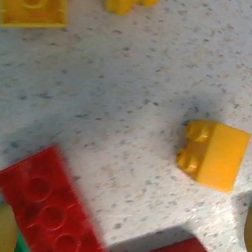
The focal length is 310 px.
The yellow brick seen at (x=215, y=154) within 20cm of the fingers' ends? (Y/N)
Y.

